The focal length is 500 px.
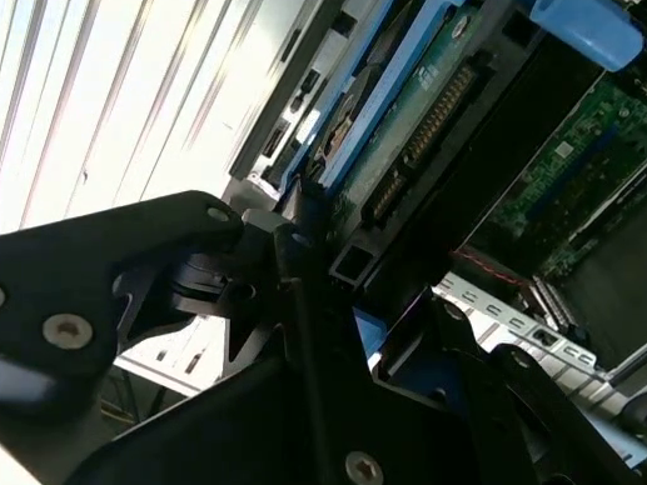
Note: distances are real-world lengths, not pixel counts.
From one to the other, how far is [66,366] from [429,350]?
7.9cm

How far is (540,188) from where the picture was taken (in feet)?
1.56

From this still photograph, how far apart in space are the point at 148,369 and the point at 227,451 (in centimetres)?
62.1

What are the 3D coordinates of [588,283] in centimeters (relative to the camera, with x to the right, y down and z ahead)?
(26.3, 4.0, 48.8)

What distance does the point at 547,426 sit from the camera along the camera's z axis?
0.339 feet

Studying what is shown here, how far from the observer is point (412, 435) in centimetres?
8.2

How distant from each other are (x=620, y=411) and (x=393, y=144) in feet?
2.25

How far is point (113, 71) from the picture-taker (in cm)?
45.3

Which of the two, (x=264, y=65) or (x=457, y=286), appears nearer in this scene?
(x=457, y=286)

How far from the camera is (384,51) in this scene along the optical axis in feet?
0.59

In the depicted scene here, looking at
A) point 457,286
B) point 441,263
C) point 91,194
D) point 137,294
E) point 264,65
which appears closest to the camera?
point 137,294

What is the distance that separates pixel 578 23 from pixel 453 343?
0.07 meters

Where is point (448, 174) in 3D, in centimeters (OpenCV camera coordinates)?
(3.0, -1.6, 11.9)

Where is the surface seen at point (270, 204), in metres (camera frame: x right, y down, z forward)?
(-0.053, -0.038, 0.503)

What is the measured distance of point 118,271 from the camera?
3.35 inches

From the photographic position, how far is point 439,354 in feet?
0.37

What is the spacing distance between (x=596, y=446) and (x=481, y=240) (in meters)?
0.29

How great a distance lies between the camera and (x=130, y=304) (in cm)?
9.7

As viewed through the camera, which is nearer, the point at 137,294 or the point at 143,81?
the point at 137,294

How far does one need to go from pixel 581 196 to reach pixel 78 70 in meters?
0.46

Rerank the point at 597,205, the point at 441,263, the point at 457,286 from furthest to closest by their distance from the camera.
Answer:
the point at 597,205
the point at 457,286
the point at 441,263

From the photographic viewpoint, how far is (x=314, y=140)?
21.6 cm

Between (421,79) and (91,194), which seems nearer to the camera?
(421,79)
